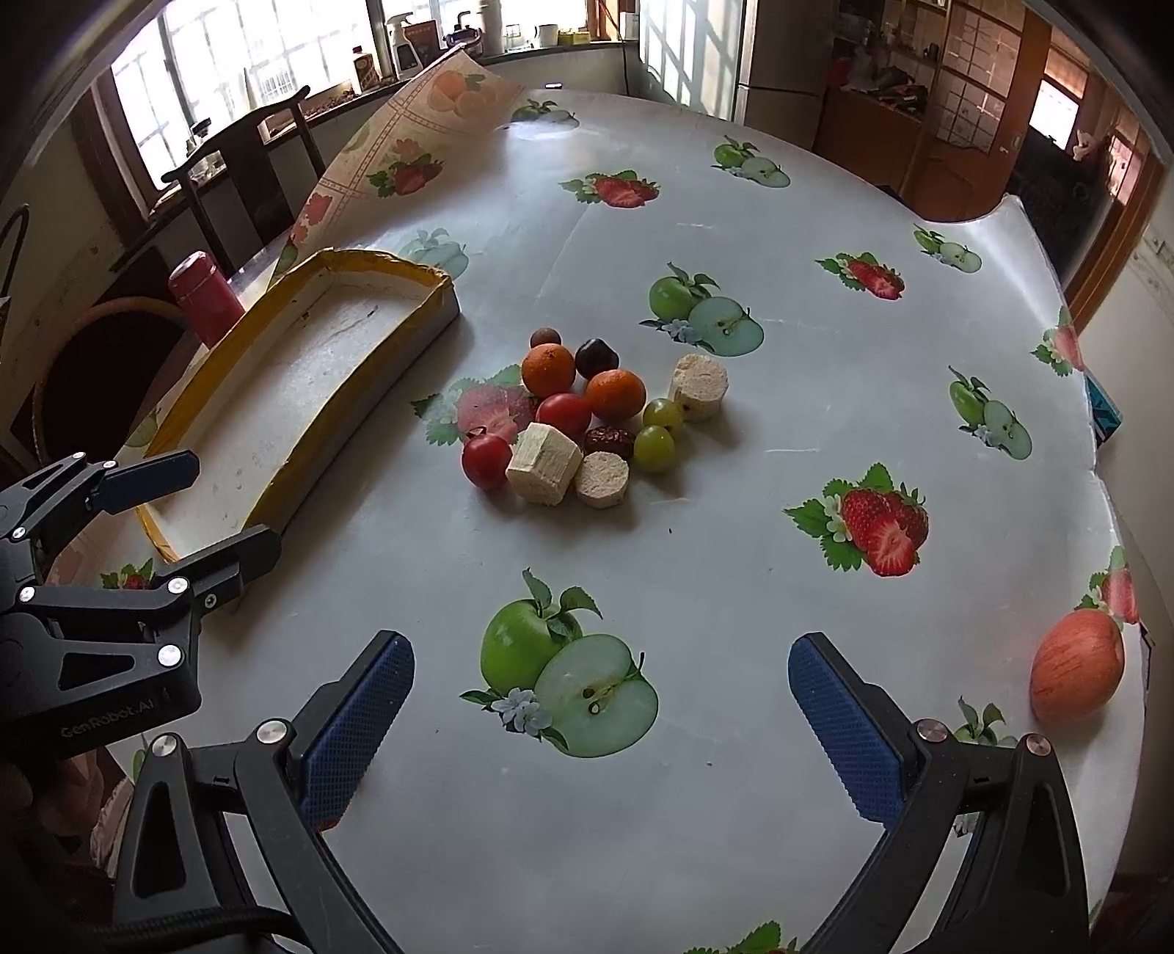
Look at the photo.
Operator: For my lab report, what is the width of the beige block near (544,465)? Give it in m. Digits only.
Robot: 0.034
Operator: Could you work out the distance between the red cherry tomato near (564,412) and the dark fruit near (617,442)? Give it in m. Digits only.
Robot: 0.036
